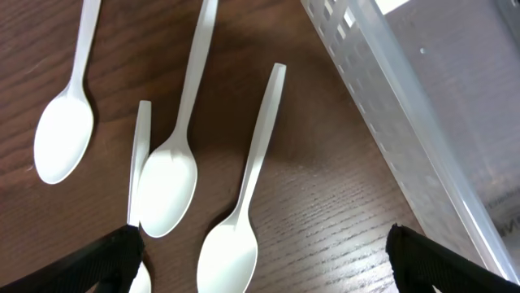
the move from the white container at pixel (423, 53) to the spoon at pixel (228, 257) in camera left/right, up/down, forward/back? In mm, please. A rough figure will do. Use signs: + is left and up and forward. Return JSON.
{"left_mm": 126, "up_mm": -133, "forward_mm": 3}
vertically in the picture, does the thin white utensil handle at pixel (143, 124) go down or up to reach the spoon at pixel (228, 257)? Return JSON.
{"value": "down"}
If you use the spoon at pixel (228, 257) as a reference, is the thin white utensil handle at pixel (143, 124) on the left or the right in the photo? Return JSON.
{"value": "left"}
